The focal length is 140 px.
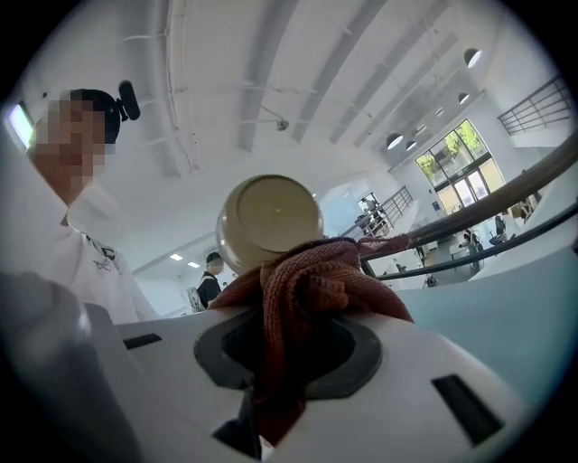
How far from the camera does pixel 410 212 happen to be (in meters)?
4.176

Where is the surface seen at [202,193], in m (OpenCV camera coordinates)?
(-1.521, -0.693, 2.173)

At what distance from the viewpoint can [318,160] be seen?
11.387ft

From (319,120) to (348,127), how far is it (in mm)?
1101

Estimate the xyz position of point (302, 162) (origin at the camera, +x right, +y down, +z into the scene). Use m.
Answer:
(0.356, -1.783, 3.236)

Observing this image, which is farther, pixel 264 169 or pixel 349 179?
pixel 349 179

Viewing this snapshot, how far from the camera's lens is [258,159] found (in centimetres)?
275.5

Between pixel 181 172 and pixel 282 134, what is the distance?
220.8cm

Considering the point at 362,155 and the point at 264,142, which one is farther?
the point at 362,155

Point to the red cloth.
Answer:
(307, 289)

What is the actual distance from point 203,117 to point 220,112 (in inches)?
10.46

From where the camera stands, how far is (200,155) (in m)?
1.931

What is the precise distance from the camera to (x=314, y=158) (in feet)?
11.246

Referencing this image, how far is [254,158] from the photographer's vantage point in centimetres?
271.0

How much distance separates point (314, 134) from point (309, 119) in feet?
2.214

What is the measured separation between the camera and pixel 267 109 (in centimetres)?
174.1

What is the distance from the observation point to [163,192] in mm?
1871

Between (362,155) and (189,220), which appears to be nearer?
(189,220)
